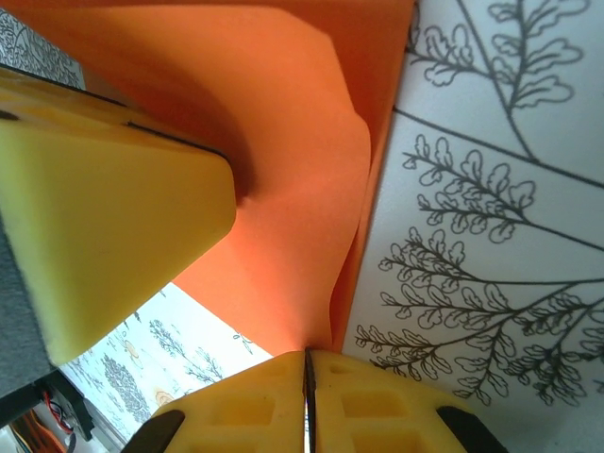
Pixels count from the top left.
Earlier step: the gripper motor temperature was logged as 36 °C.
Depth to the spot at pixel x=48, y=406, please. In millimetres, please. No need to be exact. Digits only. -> 394
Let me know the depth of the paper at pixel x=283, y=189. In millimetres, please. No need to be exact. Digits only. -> 72
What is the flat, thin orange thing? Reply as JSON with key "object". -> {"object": "folded paper"}
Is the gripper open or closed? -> The gripper is closed.
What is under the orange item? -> A white surface with leafy drawings.
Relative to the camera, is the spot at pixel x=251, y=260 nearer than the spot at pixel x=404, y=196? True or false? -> False
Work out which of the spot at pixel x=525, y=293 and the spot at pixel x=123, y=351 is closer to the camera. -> spot at pixel x=525, y=293
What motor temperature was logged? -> The logged motor temperature was 36 °C.
